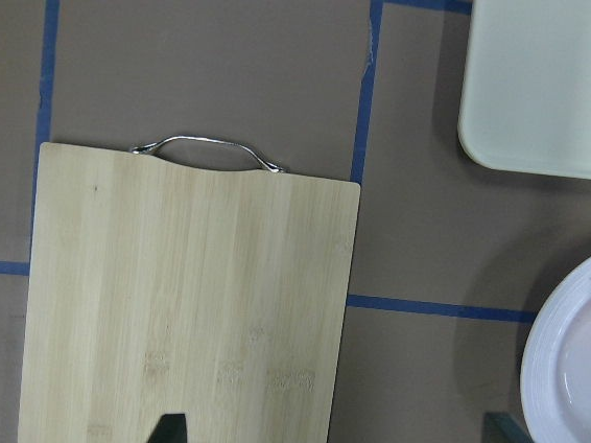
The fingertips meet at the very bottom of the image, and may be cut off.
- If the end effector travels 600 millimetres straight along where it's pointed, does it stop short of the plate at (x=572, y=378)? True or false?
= False
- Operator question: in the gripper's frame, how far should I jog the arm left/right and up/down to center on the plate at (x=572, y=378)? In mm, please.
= right: 235, down: 82
